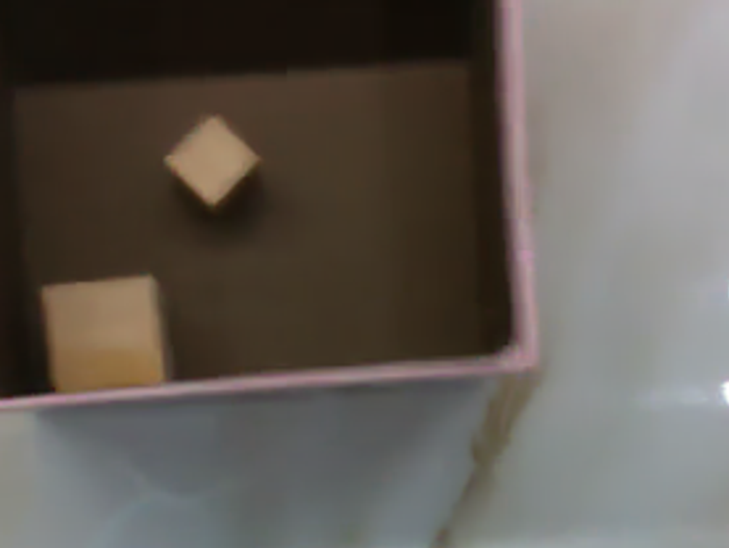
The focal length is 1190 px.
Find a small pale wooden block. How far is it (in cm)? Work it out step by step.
Position in the image: (103, 317)
Edges: (49, 340), (161, 329)
Size in the image = √((161 - 49)² + (340 - 329)²) = 113 px
Physical size ≈ 3.2 cm
Distance = focal length · physical size / size in the image = 1190 · 3.2 / 113 = 33.7 cm
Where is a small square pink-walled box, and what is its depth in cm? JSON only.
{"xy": [348, 280], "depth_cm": 36.5}
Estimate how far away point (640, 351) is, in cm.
37.0
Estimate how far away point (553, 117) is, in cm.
36.9
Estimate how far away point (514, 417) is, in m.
0.370
